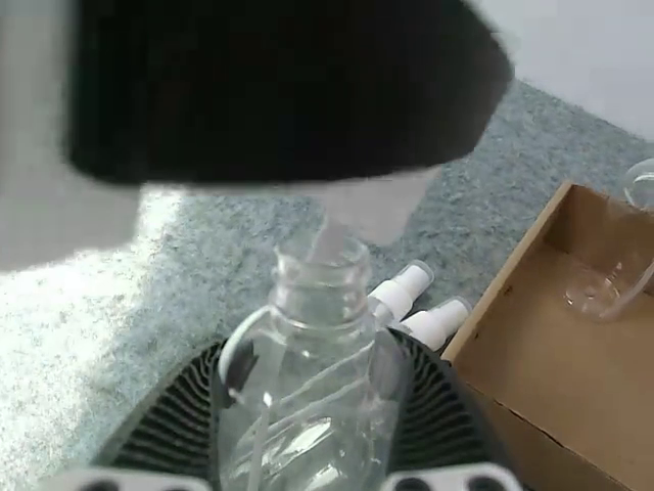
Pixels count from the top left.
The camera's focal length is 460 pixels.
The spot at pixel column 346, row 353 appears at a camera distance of 11.5 centimeters.
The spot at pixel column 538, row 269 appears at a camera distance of 28.7 centimeters.
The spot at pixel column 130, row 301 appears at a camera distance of 26.1 centimeters.
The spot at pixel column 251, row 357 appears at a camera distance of 11.2 centimeters.
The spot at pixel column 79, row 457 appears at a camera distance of 21.3 centimeters.
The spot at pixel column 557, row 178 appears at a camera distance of 34.1 centimeters.
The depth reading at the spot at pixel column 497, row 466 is 7.8 centimeters.
